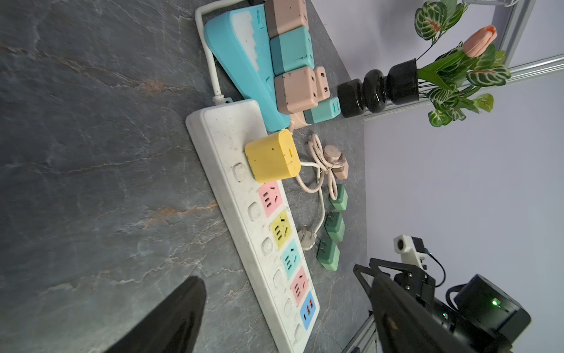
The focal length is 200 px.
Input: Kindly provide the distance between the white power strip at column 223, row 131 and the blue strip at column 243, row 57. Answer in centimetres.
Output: It comes to 7.2 centimetres.
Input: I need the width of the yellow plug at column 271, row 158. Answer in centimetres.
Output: roughly 4.8 centimetres
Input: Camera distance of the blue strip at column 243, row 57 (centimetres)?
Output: 19.2 centimetres or so.
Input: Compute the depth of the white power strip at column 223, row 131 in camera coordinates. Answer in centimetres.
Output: Approximately 18.0 centimetres.
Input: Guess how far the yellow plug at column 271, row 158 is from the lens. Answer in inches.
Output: The depth is 7.3 inches.
